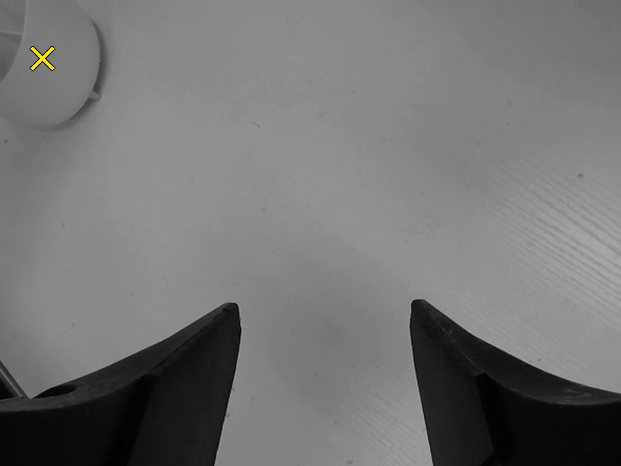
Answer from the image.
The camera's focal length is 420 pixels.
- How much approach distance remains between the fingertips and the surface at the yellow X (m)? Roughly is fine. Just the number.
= 0.32
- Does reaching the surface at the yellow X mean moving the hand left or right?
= left
